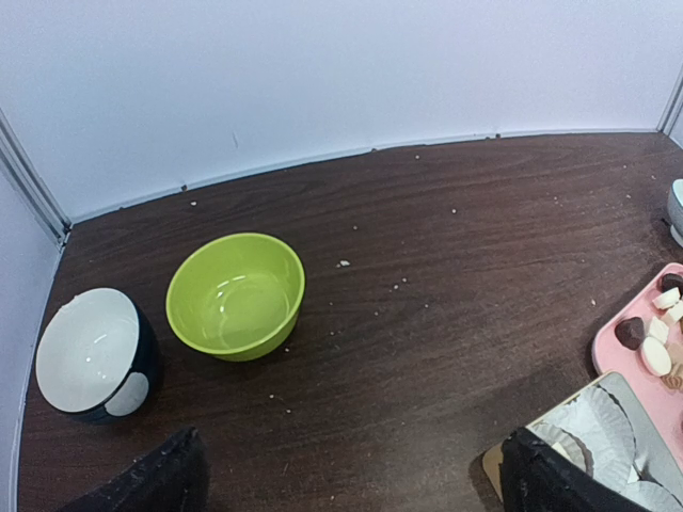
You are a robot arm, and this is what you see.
**Question:** To blur out the part of the green bowl at pixel (236, 293) for privacy, which half of the image can stay sharp, left or right?
**Answer:** right

**Question:** Which way should the green bowl at pixel (236, 293) slide to reach the farther side edge of the photo, left or right?
**Answer:** right

**Question:** Would the NumPy slice img[:, img.shape[1] // 2:] include the black-and-white bowl at pixel (98, 365)?
**Answer:** no

**Question:** Measuring x from the photo's centre, increasing to the left, is the black-and-white bowl at pixel (98, 365)'s horizontal error negative or positive?
**Answer:** positive

